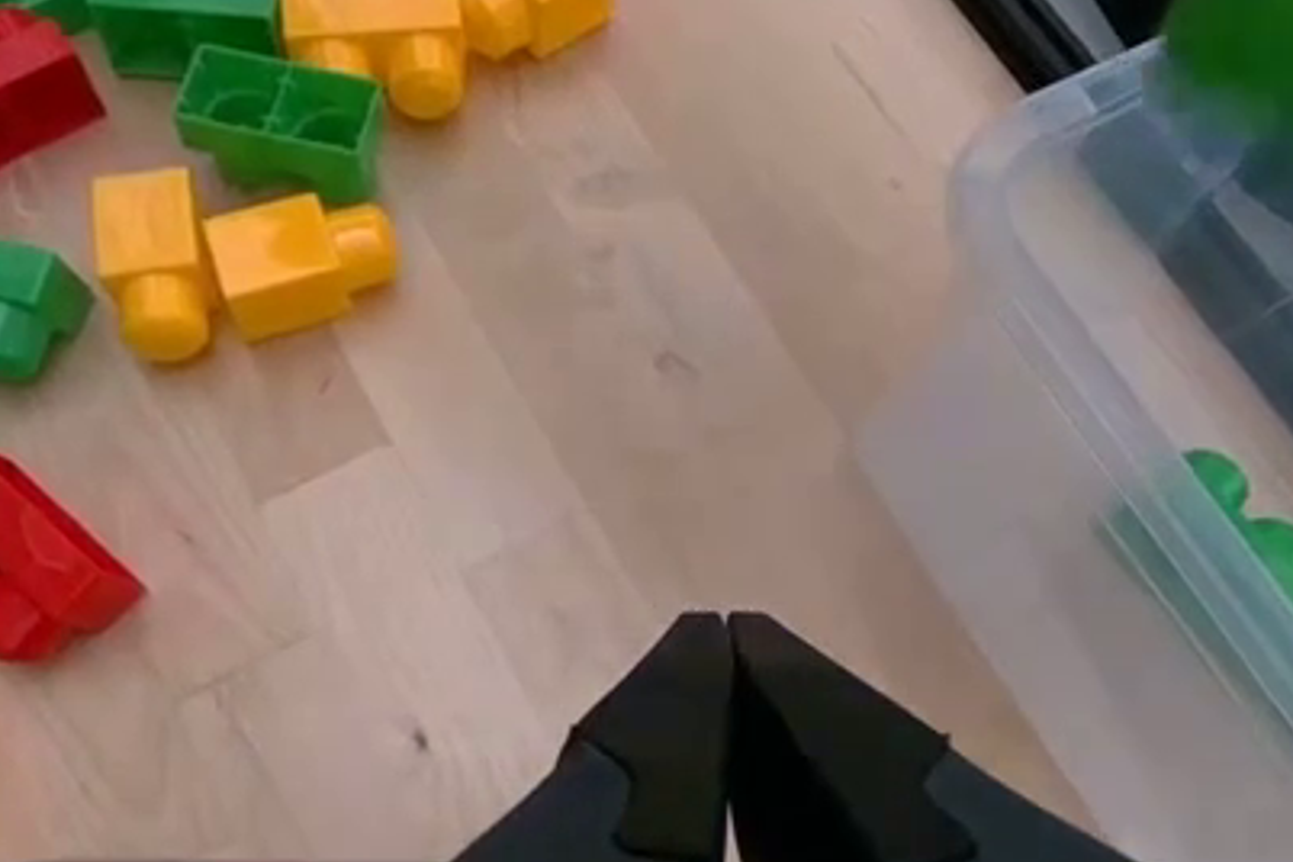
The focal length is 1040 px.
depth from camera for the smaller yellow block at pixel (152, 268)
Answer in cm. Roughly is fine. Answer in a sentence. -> The smaller yellow block at pixel (152, 268) appears at a camera distance of 33 centimeters.
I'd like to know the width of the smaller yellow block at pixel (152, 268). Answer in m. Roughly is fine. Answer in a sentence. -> Edge to edge, the smaller yellow block at pixel (152, 268) spans 0.03 meters.
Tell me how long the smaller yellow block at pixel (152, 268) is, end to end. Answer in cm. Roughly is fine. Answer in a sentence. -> The overall length of the smaller yellow block at pixel (152, 268) works out to 6 centimeters.
